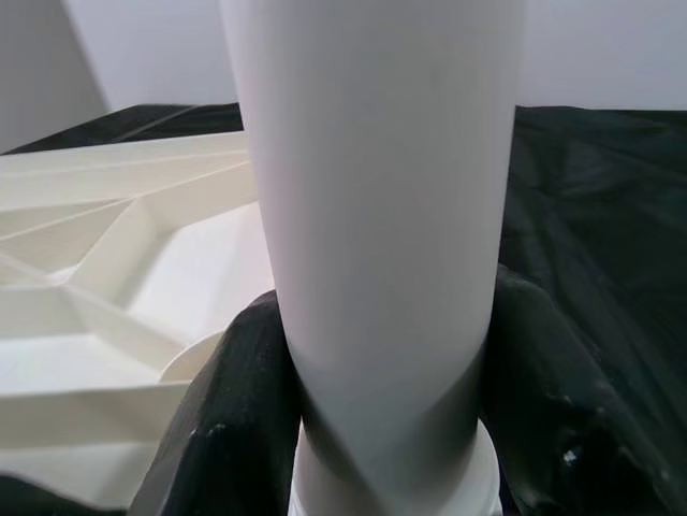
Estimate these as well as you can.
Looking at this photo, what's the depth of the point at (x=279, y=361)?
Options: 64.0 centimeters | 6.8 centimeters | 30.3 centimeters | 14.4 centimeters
6.8 centimeters
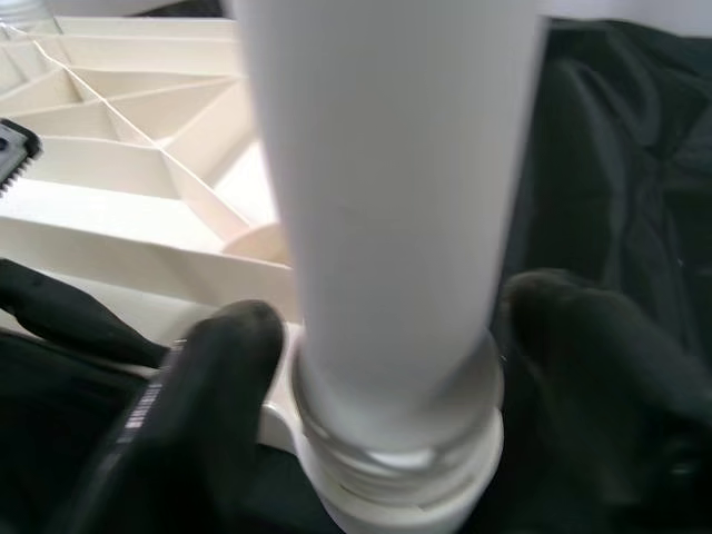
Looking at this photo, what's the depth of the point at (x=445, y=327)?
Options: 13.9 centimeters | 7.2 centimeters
7.2 centimeters
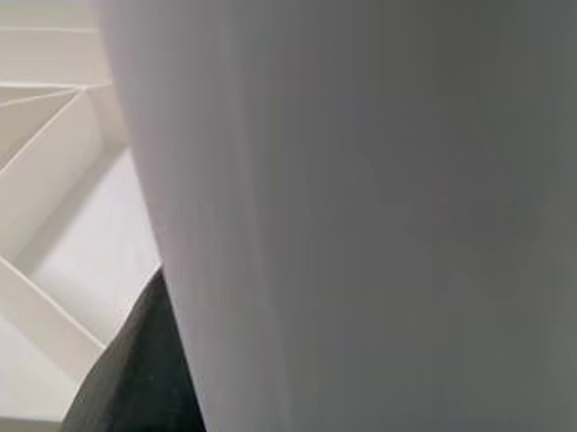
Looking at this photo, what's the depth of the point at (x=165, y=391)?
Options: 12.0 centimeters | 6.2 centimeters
6.2 centimeters
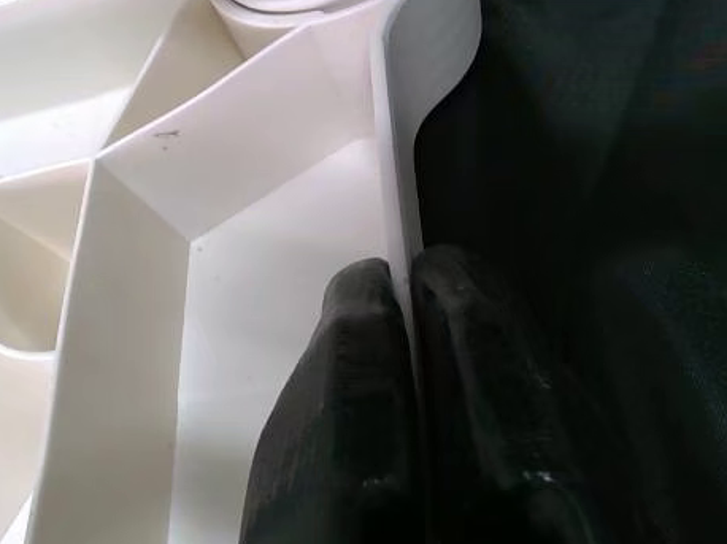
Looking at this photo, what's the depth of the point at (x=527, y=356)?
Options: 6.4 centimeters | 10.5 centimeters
6.4 centimeters
